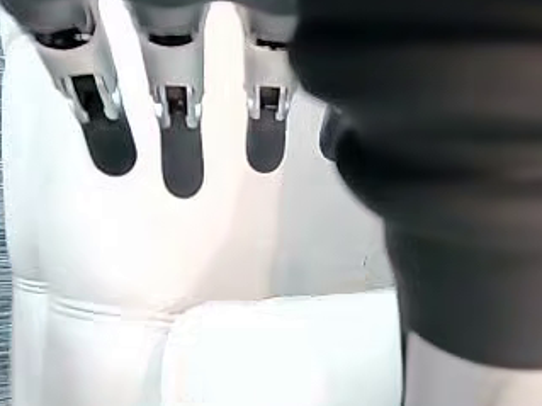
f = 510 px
**Give me the depth of the spot at pixel (68,99).**
153 mm

**Which has more distance from the camera: the spot at pixel (218,332) or the spot at pixel (345,403)?**
the spot at pixel (218,332)

**does the spot at pixel (517,405) sit closer to the lens than the spot at pixel (95,284) does
Yes or no?**
yes

**How far off is the spot at pixel (218,332) from the spot at pixel (68,99)?**
126 mm

**Tell me the distance from the viewpoint to the spot at pixel (374,180).**
61 mm

**If I'm looking through this camera, how far away is the spot at pixel (140,352)?**
245 mm

**Straight-line distance, the spot at pixel (345,403) to the spot at pixel (374,180)?**
164 mm

**Between the spot at pixel (95,284) and the spot at pixel (140,352), what's the distance?**
46 mm

